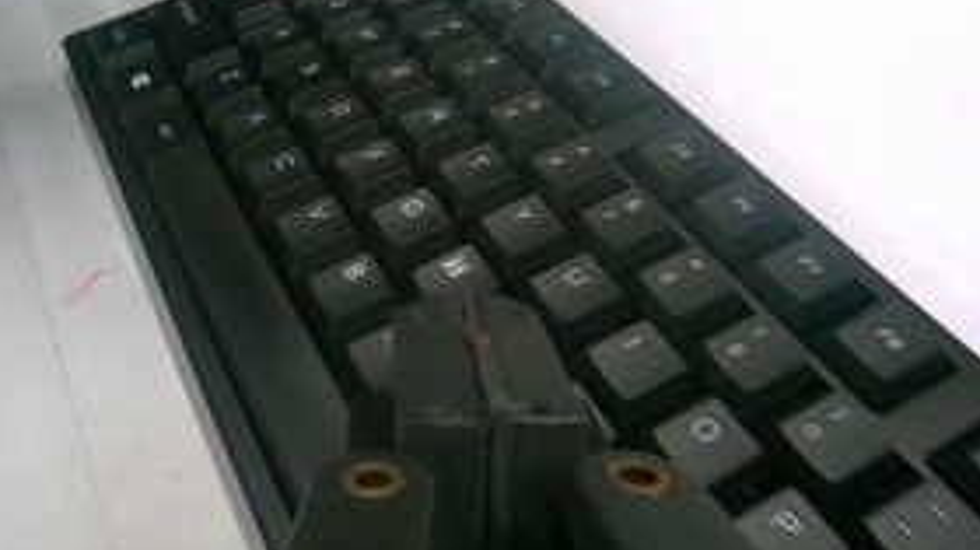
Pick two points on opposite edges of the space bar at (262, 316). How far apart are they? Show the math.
True size ≈ 1.7 cm
Opposite edges: (214, 338), (291, 303)
Size in the image = sqrt((291 - 214)^2 + (338 - 303)^2) = 85 px
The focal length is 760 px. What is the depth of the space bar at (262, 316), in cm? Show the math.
Distance = focal length * true size / size in the image = 760 * 1.7 / 85 = 15.2 cm
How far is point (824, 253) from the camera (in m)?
0.148
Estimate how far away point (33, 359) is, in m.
0.174
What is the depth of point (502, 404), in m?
0.079
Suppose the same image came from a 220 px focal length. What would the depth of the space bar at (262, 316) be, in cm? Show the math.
Distance = focal length * true size / size in the image = 220 * 1.7 / 85 = 4.4 cm
